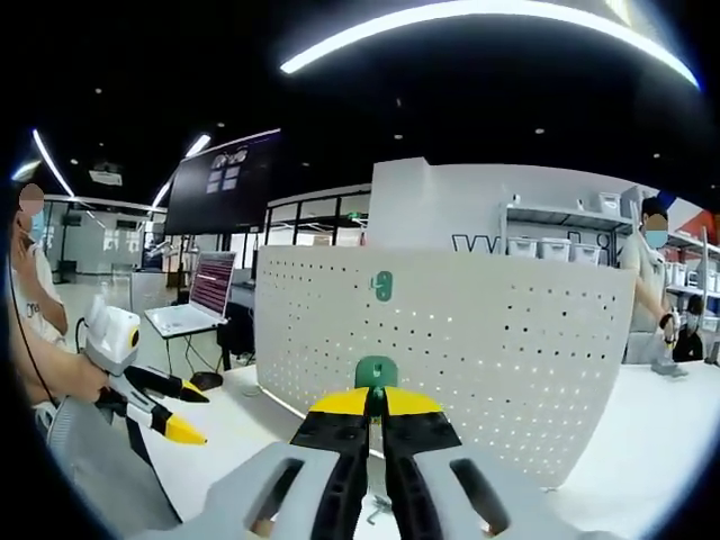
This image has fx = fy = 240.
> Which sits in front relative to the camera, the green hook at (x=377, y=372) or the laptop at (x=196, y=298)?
Of the two, the green hook at (x=377, y=372) and the laptop at (x=196, y=298), the one nearest the camera is the green hook.
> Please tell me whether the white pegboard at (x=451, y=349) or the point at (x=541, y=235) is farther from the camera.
Measured from the camera, the farther of the white pegboard at (x=451, y=349) and the point at (x=541, y=235) is the point at (x=541, y=235).
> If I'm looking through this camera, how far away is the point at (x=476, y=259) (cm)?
The estimated depth of the point at (x=476, y=259) from the camera is 28.6 cm.
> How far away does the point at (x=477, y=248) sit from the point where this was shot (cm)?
The camera is separated from the point at (x=477, y=248) by 260.1 cm.
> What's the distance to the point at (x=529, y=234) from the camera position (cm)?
The point at (x=529, y=234) sits 225.2 cm from the camera.
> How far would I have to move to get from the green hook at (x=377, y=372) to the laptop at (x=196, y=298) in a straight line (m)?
Measured point to point, the green hook at (x=377, y=372) and the laptop at (x=196, y=298) are 0.992 m apart.
